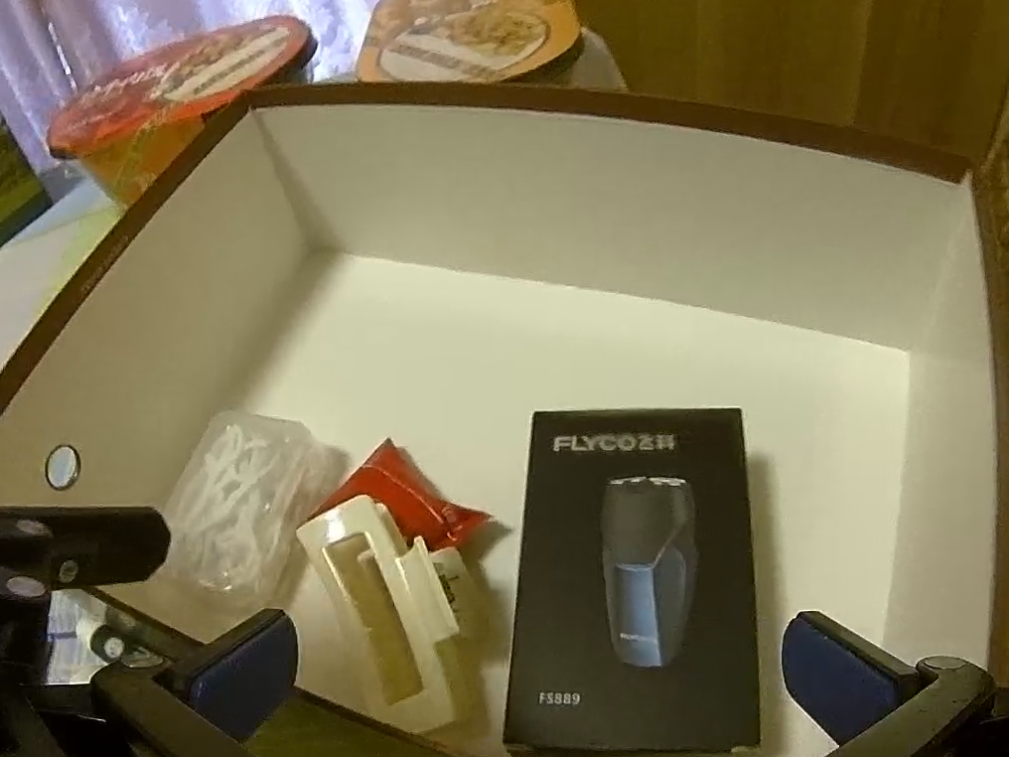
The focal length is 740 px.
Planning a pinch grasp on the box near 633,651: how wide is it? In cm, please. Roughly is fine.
8
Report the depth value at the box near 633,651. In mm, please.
221
